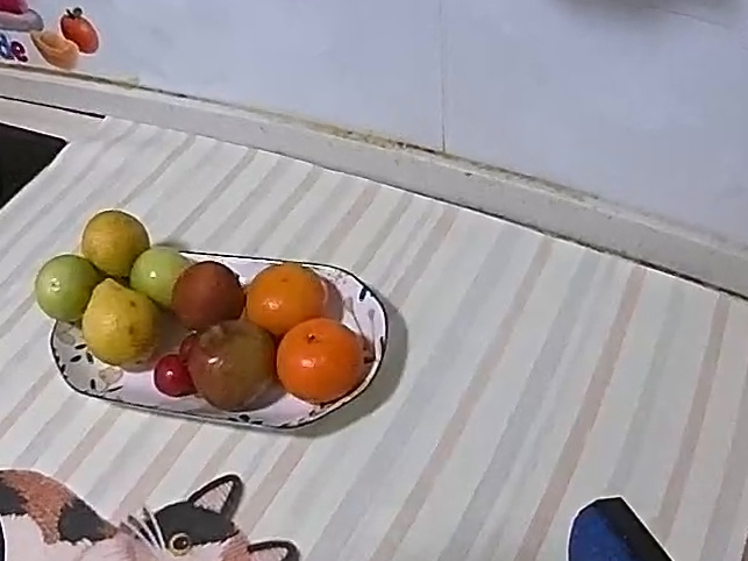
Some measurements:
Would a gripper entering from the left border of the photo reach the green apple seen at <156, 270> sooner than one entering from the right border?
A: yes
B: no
A: yes

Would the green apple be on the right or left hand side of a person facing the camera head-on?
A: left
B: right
B: right

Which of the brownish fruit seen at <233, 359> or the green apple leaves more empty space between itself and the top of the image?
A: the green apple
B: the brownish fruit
B: the brownish fruit

